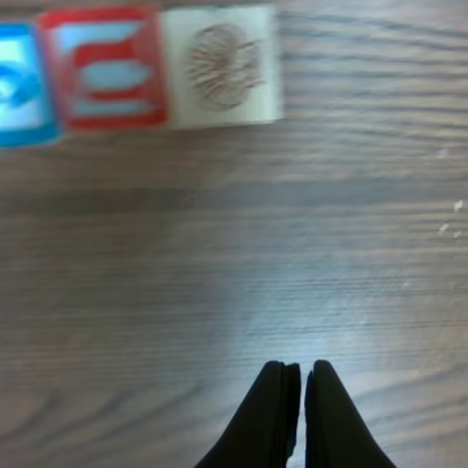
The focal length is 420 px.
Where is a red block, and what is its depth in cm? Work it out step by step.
Position in the image: (103, 56)
Opposite edges: (49, 74), (162, 61)
Size in pixels = √((162 - 49)² + (74 - 61)²) = 114 px
Real size ≈ 2.9 cm
Depth = focal length × real size / size in pixels = 420 × 2.9 / 114 = 10.7 cm
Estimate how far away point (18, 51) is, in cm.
10.6
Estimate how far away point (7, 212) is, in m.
0.151
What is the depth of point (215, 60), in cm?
11.1
